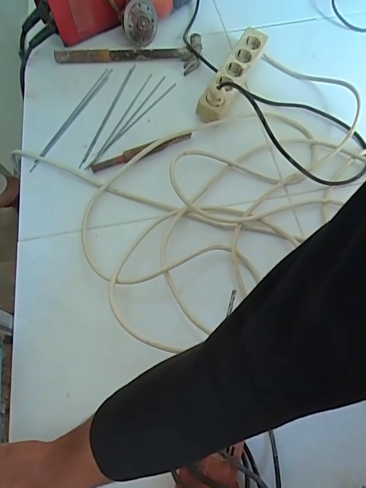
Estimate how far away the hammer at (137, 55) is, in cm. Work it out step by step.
Edge pixels: (57, 63), (202, 45)
Actual size parallel to the image plane ≈ 34.2 cm
Size in the image = √((202 - 57)² + (63 - 45)²) = 146 px
Focal length ≈ 320 px
Depth = focal length × actual size / size in the image = 320 × 34.2 / 146 = 75.0 cm
